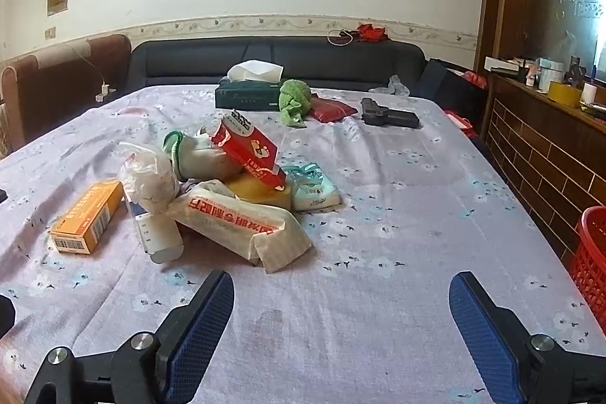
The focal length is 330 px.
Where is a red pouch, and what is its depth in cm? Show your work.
Position in the image: (331, 110)
Opposite edges: (311, 107), (349, 116)
Size in pixels = √((349 - 311)² + (116 - 107)²) = 39 px
True size ≈ 8.2 cm
Depth = focal length × true size / size in pixels = 330 × 8.2 / 39 = 69.4 cm
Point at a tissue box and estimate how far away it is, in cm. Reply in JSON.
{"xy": [248, 95], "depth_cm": 65.3}
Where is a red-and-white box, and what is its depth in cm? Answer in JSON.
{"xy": [246, 148], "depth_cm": 29.3}
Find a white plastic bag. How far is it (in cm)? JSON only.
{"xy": [147, 172], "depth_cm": 21.0}
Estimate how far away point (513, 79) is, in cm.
110.6
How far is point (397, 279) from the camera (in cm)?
26.6
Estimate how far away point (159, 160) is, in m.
0.216
